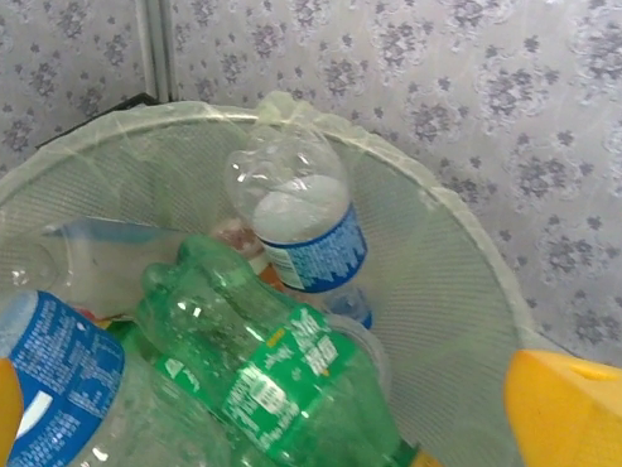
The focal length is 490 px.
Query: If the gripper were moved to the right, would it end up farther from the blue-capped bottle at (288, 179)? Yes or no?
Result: No
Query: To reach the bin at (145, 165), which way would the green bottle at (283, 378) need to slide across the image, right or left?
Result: Left
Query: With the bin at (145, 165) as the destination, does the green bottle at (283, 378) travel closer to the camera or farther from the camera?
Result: Farther
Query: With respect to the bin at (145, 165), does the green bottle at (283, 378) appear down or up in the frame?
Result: Down
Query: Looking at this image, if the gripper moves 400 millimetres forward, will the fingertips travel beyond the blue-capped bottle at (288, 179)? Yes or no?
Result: Yes
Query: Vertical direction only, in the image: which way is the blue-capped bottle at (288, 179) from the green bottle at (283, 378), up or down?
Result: Up
